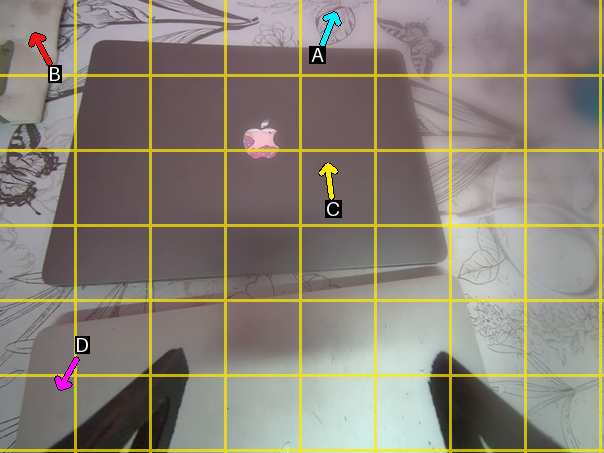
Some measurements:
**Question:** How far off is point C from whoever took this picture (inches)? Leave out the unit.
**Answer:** 8.7

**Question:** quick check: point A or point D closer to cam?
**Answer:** point D

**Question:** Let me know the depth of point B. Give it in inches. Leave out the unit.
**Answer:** 9.7

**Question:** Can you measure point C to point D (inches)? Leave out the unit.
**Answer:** 9.1

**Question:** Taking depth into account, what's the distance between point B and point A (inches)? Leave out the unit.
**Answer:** 12.0

